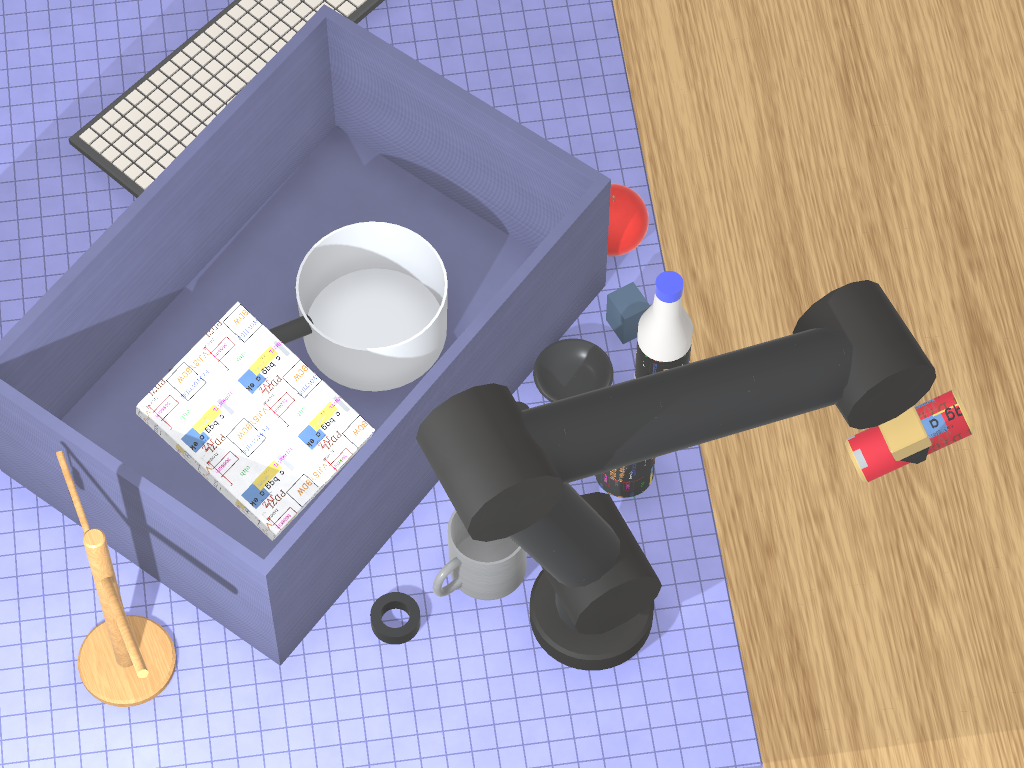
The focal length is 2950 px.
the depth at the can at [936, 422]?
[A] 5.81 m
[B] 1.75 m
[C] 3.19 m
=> C
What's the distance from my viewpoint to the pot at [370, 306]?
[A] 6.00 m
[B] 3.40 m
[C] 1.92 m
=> B
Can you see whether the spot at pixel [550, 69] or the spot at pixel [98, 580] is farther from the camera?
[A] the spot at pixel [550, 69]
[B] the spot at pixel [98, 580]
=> A
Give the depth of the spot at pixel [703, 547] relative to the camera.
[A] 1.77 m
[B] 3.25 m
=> B
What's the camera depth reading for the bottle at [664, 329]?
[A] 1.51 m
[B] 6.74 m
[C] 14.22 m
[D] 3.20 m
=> D
